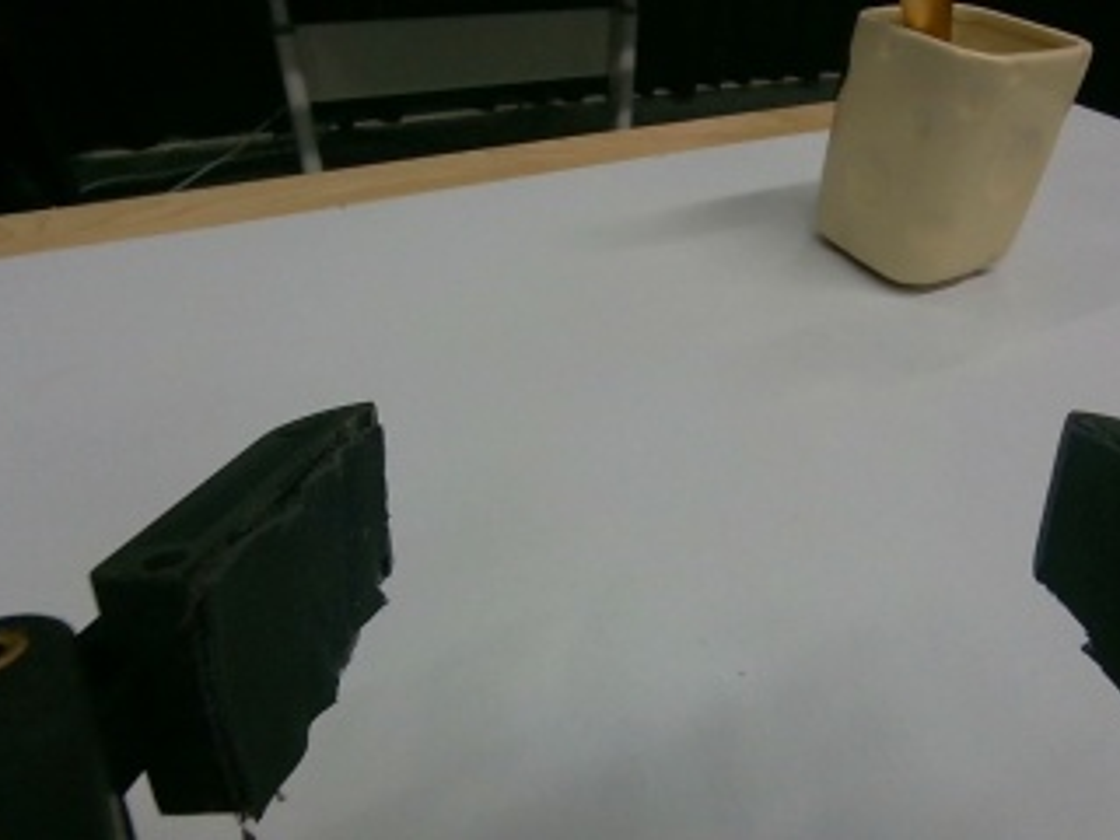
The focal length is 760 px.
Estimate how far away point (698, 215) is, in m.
0.42
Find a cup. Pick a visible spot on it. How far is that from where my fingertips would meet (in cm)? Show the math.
Where the fingertips would meet: at (709, 471), depth ≈ 11.4 cm
Cup: at (950, 141), depth ≈ 32.3 cm
Forward = object depth − fingertip depth = 32.3 − 11.4 = 20.9 cm
Right of the fingertips ≈ 12.1 cm
Down from the fingertips ≈ -12.7 cm
Distance = √(forward² + right² + down²) = √(20.9² + 12.1² + (-12.7)²) = 27.3 cm
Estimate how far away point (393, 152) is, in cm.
199.0
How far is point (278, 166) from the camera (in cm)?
181.7
